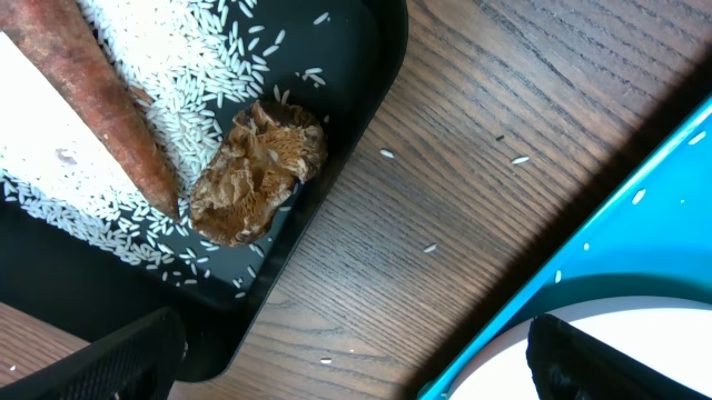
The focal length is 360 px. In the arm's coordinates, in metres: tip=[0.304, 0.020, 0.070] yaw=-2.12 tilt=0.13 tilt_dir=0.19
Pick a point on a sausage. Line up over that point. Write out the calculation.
Sausage: pixel (42, 23)
Going straight down, the gripper lands at: (370, 214)
Error right in the image ≈ -0.115 m
Error up in the image ≈ 0.079 m
Image right, in the arm's axes = (cos(yaw), sin(yaw)) = (cos(-2.12), sin(-2.12)) = (-0.522, -0.853)
Image up, in the arm's axes = (-sin(yaw), cos(yaw)) = (0.853, -0.522)
Move = error right * image right + error up * image up = -0.115 * (-0.522, -0.853) + 0.079 * (0.853, -0.522) = (0.127, 0.057) m
Goal = tip + move = (0.304, 0.020) + (0.127, 0.057) = (0.431, 0.077) m
Distance to move = sqrt(0.127^2 + 0.057^2) = 0.139 m
Lined up before moving (within 0.02 m)? 0.139 >= 0.02, so no
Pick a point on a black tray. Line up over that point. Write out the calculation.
Black tray: pixel (68, 282)
Going straight down, the gripper lands at: (370, 214)
Error right in the image ≈ -0.144 m
Error up in the image ≈ -0.033 m
Image right, in the arm's axes = (cos(yaw), sin(yaw)) = (cos(-2.12), sin(-2.12)) = (-0.522, -0.853)
Image up, in the arm's axes = (-sin(yaw), cos(yaw)) = (0.853, -0.522)
Move = error right * image right + error up * image up = -0.144 * (-0.522, -0.853) + (-0.033) * (0.853, -0.522) = (0.047, 0.140) m
Goal = tip + move = (0.304, 0.020) + (0.047, 0.140) = (0.351, 0.160) m
Distance to move = sqrt(0.047^2 + 0.140^2) = 0.148 m
Lined up before moving (within 0.02 m)? 0.148 >= 0.02, so no
